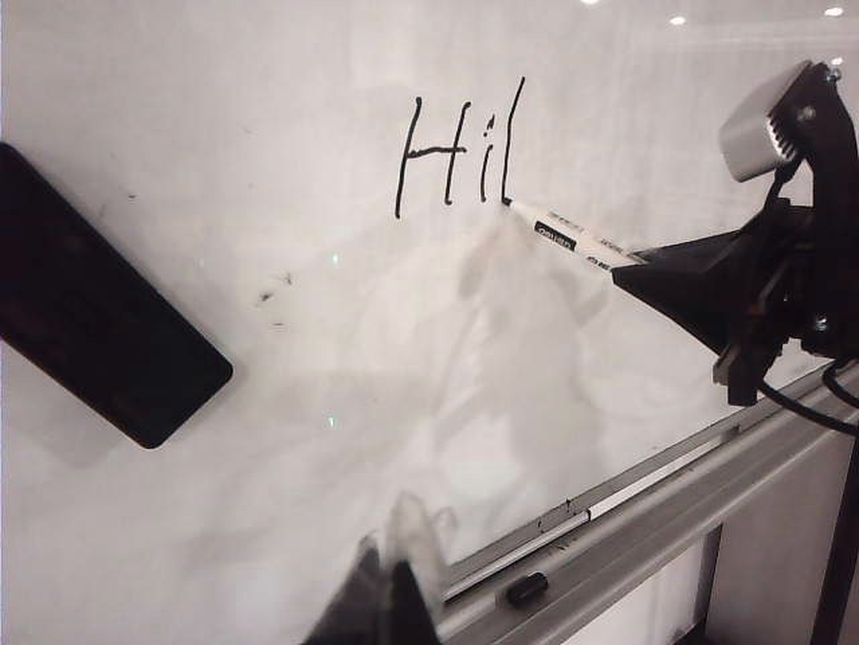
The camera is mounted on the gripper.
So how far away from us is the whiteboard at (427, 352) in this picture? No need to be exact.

373 mm

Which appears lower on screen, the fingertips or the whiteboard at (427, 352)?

the fingertips

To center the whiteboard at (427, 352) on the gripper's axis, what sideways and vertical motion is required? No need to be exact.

left: 1 mm and down: 117 mm

